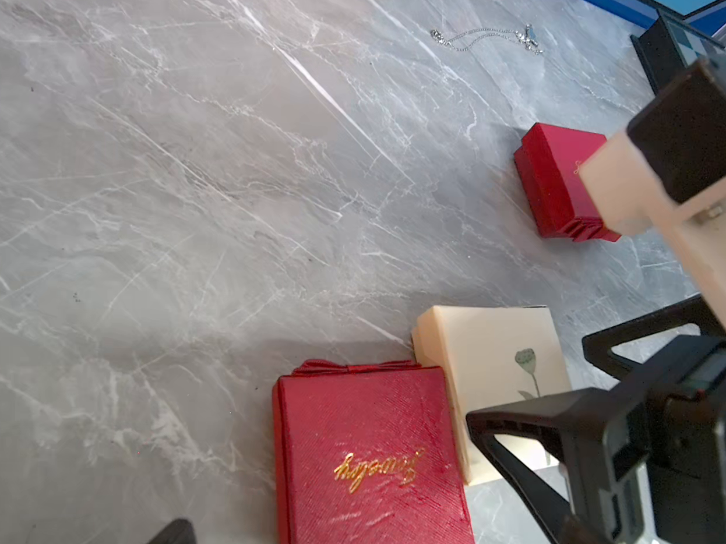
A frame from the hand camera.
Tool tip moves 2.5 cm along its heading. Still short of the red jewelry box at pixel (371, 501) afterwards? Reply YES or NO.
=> YES
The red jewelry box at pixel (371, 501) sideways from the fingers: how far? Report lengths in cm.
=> 0.4 cm to the left or so.
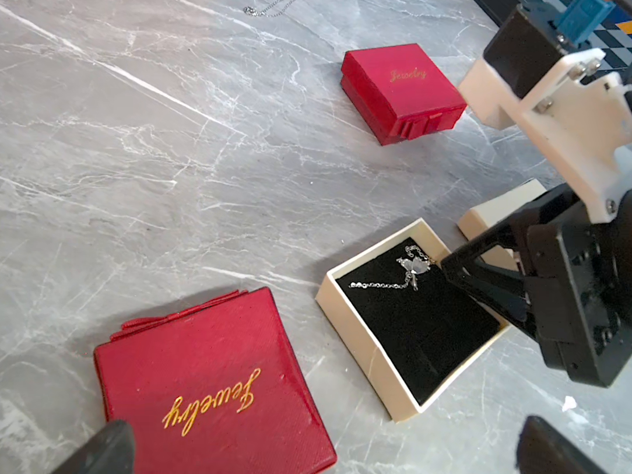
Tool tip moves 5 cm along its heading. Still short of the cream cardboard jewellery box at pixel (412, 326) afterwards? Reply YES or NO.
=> YES
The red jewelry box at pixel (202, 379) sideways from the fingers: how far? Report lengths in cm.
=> 5.8 cm to the left or so.
